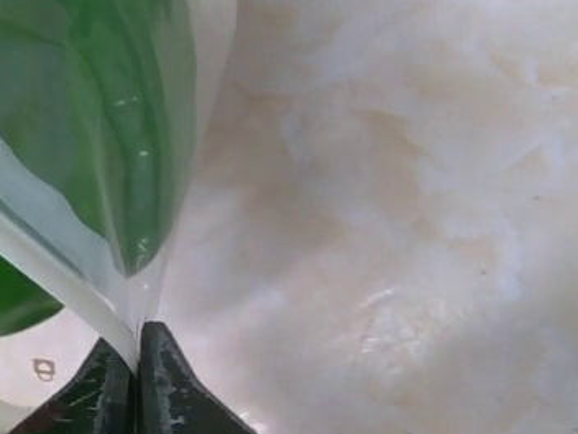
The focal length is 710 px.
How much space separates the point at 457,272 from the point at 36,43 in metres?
0.125

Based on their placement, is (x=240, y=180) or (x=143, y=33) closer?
(x=143, y=33)

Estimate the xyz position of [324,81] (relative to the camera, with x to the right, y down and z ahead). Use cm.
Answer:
(0.9, -3.8, 20.8)

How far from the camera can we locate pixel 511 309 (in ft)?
0.611

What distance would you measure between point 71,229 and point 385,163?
0.346 ft

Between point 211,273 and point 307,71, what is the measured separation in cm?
6.4

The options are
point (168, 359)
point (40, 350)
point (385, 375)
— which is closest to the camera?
point (168, 359)

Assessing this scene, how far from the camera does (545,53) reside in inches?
7.74

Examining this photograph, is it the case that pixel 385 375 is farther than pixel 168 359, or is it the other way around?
pixel 385 375

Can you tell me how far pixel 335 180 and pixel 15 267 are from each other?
0.360ft

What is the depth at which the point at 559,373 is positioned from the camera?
181 millimetres

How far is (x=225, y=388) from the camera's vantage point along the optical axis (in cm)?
19.8

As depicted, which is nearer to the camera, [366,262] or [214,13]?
[366,262]

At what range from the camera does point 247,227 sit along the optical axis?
0.672ft

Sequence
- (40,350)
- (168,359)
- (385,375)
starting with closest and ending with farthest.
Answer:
1. (168,359)
2. (385,375)
3. (40,350)

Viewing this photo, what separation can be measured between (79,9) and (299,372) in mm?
119

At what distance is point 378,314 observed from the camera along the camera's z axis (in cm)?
19.3

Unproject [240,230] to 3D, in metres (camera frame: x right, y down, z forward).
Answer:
(-0.015, 0.004, 0.205)

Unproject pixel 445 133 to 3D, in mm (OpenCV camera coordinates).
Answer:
(40, -22, 198)

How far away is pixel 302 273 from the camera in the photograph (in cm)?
19.9

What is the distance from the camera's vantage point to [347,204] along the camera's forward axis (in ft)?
0.656

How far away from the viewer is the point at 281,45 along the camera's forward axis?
0.699ft

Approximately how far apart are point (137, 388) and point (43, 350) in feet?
0.395
